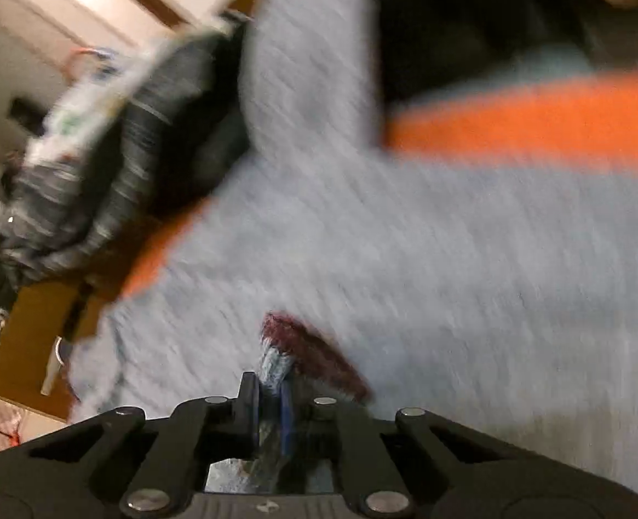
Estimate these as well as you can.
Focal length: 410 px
The spot at (194,257) has a depth from the camera of 14 inches.
Depth comparison of the spot at (380,231) and the spot at (68,296): the farther is the spot at (68,296).
The distance between the lens and the spot at (205,110) is 15 inches.
From where the picture was taken, the spot at (378,5) is about 10 inches away.
Of the two, the spot at (427,459) and the spot at (402,281), the one nearest the camera is the spot at (427,459).
